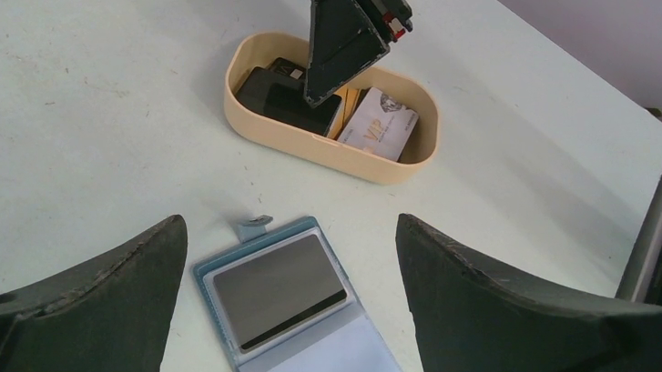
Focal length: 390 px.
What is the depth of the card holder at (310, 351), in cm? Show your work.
Physical size ≈ 9.9 cm
Opposite edges: (231, 361), (354, 292)
Size in the image = √((354 - 231)² + (361 - 292)²) = 141 px
Distance from the camera = focal length · physical size / size in the image = 390 · 9.9 / 141 = 27.4 cm
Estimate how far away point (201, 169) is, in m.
0.32
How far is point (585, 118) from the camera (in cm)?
46.6
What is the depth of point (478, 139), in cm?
40.8
